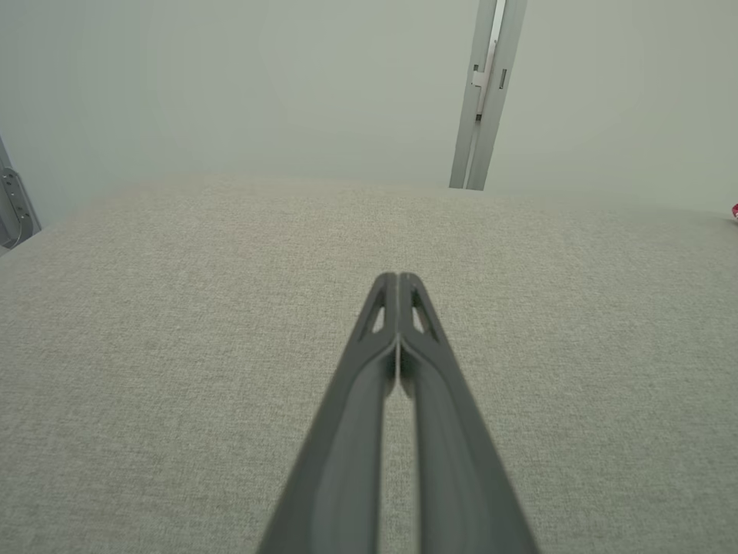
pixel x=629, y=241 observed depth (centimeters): 39
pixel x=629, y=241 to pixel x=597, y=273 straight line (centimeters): 10
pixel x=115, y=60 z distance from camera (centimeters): 72
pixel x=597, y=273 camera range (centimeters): 33
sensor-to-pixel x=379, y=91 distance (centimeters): 73
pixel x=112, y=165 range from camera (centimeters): 84
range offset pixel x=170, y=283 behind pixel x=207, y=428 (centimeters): 9
